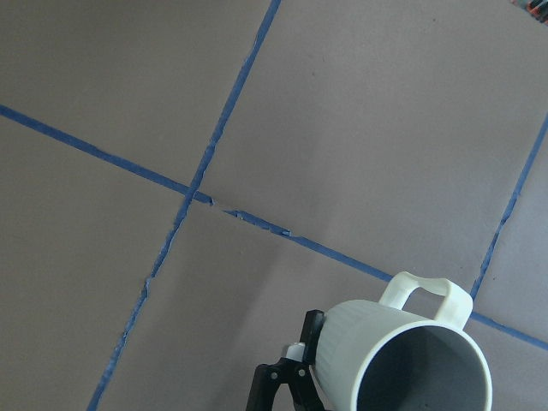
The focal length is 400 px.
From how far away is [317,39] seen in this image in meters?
0.468

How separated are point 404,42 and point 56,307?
0.505 m

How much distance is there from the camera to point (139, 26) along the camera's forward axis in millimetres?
424

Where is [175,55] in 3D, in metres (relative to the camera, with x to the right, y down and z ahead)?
(-0.108, -0.166, 0.433)

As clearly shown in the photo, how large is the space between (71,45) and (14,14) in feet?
0.194

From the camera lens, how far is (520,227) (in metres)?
0.546

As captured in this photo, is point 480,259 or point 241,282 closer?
point 241,282

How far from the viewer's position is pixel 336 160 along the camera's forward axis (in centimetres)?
48.2

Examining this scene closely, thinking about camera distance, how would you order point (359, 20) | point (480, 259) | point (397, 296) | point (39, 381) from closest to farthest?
point (397, 296) → point (39, 381) → point (359, 20) → point (480, 259)

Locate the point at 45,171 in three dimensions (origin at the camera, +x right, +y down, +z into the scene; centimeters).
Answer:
(-23.6, -3.7, 41.1)

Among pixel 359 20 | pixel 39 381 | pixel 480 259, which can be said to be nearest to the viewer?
pixel 39 381

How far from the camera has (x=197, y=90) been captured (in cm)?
44.1

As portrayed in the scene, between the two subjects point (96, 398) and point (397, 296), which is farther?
point (96, 398)

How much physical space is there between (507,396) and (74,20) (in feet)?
2.362

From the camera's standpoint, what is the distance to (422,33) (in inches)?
19.58

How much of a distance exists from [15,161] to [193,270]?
213 mm

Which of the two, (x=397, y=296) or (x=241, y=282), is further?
(x=241, y=282)

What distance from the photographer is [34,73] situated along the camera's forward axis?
404 mm

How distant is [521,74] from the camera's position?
0.533 metres

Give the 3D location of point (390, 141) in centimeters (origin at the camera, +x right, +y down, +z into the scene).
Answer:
(14.5, -8.2, 49.6)

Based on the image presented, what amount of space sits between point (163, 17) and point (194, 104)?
0.319 ft

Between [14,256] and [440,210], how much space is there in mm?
498

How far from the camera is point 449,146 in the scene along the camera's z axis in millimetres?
515
